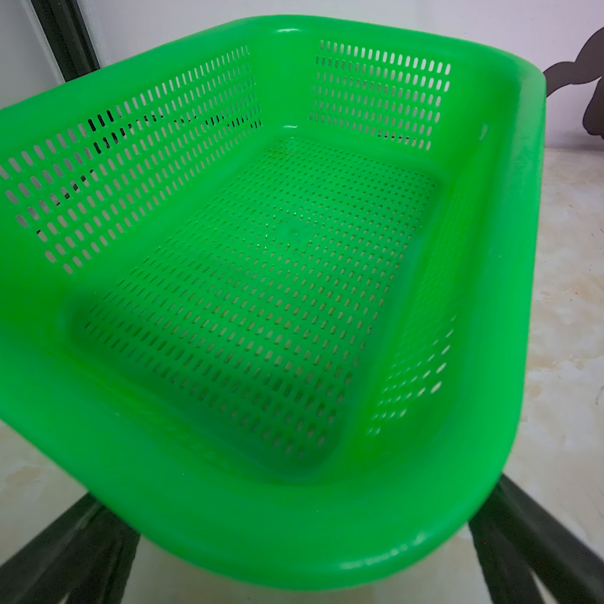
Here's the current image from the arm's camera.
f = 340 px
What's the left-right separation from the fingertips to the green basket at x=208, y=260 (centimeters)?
Left 6.5 centimeters.
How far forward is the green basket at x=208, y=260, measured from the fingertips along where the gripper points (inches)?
6.3 inches.
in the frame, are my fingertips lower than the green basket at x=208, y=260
Yes.
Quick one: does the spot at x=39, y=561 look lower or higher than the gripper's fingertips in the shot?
Lower.
